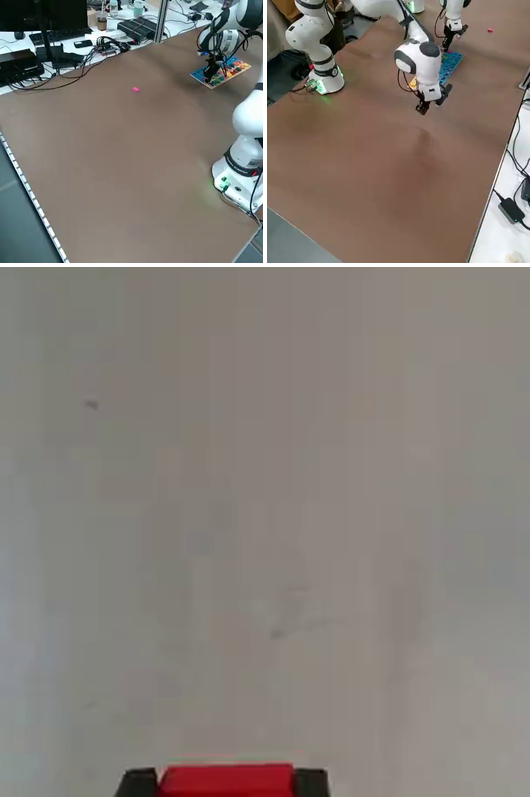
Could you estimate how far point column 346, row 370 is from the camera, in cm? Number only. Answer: 22.0
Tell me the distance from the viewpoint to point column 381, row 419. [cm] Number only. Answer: 22.1
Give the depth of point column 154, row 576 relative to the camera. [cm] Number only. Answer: 23.7
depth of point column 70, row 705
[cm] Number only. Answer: 24.6
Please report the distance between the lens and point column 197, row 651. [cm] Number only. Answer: 23.8
